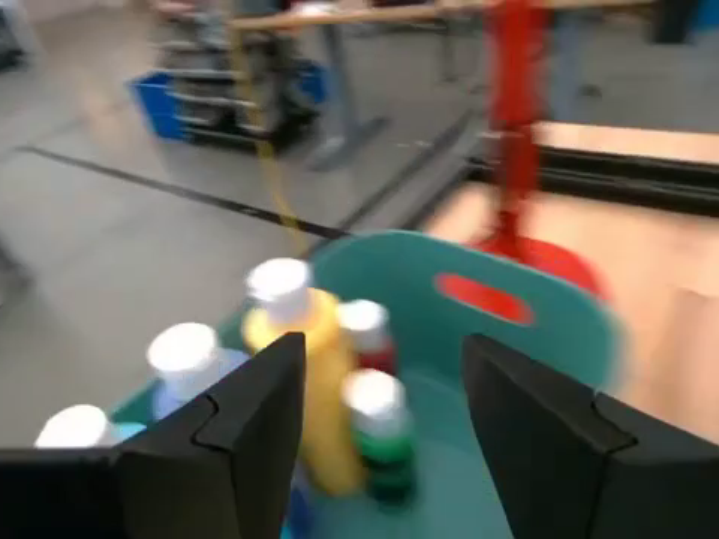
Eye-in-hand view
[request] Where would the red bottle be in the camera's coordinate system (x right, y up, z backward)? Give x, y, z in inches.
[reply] [0.5, -1.0, -11.4]
